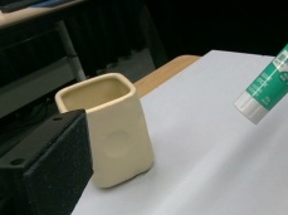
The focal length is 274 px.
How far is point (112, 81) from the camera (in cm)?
33.2
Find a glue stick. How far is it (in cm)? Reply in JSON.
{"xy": [283, 63], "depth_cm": 19.3}
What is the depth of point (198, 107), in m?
0.45
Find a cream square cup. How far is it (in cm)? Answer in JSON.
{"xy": [110, 129], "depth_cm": 28.2}
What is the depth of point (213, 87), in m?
0.50
